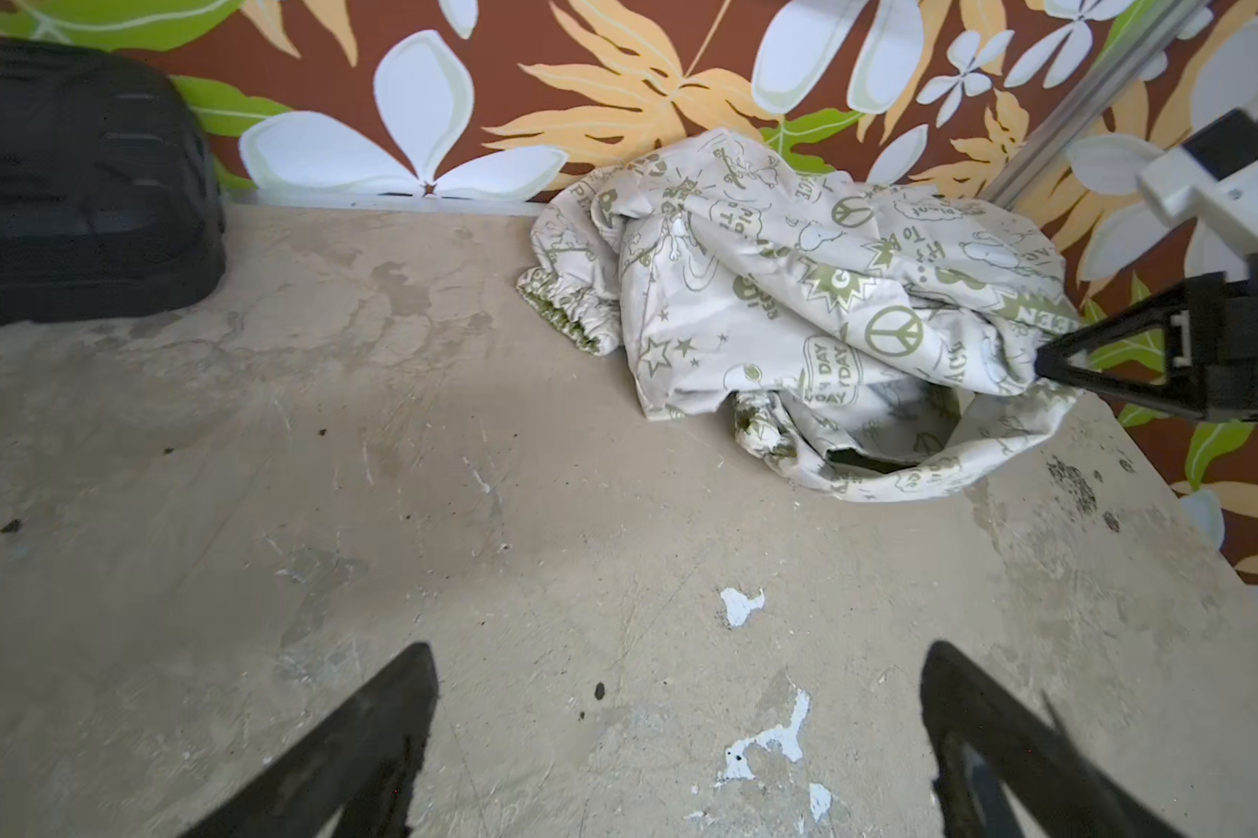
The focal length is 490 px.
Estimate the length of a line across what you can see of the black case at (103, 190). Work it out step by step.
Real size: about 14.0 cm
Edges: (103, 52), (103, 316)
Apparent size = 316 - 52 = 264 px
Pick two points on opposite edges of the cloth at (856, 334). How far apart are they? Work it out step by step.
Real size: about 38.7 cm
Edges: (533, 244), (1075, 395)
Apparent size = sqrt((1075 - 533)^2 + (395 - 244)^2) = 563 px
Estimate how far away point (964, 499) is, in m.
0.410
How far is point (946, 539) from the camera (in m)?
0.382
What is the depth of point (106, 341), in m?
0.258
